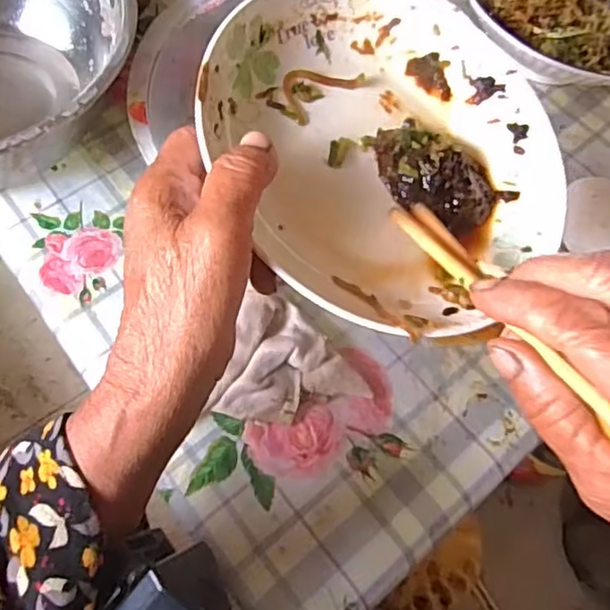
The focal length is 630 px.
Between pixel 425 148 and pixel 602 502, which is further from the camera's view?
pixel 425 148

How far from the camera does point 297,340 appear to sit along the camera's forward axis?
40.9 centimetres

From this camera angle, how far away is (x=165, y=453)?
258 millimetres

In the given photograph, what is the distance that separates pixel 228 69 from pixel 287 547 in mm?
266

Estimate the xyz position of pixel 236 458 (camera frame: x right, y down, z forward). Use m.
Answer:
(-0.044, 0.090, 0.393)

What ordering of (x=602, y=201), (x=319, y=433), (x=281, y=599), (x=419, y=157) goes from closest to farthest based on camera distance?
1. (x=419, y=157)
2. (x=281, y=599)
3. (x=319, y=433)
4. (x=602, y=201)

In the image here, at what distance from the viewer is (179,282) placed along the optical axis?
0.730 ft

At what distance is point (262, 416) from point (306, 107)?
191mm

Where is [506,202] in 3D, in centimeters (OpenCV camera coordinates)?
(9.5, -5.2, 32.3)

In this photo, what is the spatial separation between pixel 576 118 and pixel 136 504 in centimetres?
47.8

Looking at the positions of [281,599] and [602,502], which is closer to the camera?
[602,502]

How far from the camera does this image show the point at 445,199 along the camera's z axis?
0.31 m

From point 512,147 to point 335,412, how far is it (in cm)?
19.0

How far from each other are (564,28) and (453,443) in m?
0.34

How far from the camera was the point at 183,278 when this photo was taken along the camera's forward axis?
0.728 ft

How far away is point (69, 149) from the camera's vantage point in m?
0.45

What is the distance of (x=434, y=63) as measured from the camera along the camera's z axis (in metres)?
0.33

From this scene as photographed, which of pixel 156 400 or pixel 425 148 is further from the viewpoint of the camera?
pixel 425 148

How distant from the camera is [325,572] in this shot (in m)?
0.38

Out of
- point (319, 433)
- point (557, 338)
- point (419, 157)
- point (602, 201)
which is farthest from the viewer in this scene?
point (602, 201)

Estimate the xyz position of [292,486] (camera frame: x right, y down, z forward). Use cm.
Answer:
(-1.1, 10.5, 39.5)

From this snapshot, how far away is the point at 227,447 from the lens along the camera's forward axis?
0.39 m

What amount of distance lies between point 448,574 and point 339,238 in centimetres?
42.6
